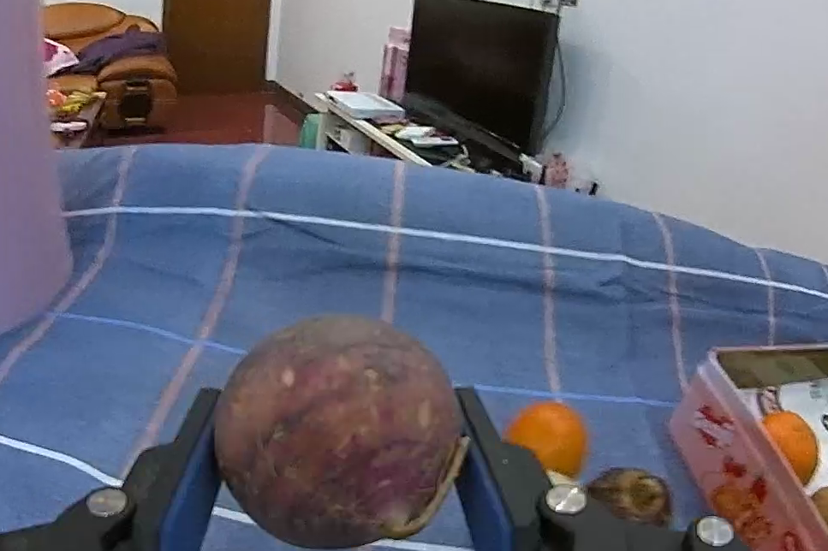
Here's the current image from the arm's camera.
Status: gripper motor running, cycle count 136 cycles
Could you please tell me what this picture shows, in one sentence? A gripper holds a round purple-brown fruit or vegetable above a blue cloth, with orange fruit nearby and a living room behind.
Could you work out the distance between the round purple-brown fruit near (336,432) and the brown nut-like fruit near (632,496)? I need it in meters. 0.153
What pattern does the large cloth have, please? Crossing white, pink and blue lines
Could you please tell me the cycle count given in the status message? 136 cycles
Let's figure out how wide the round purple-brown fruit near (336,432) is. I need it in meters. 0.046
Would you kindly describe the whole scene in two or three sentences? In the foreground, two dark gripper jaws hold a round purple-brown item over a surface covered with a blue cloth, where an orange fruit, a dark brown item and a pinkish box also sit. Behind it is a room with a pale wall, a dark television screen on a cluttered stand, and a brown armchair near a wooden door.
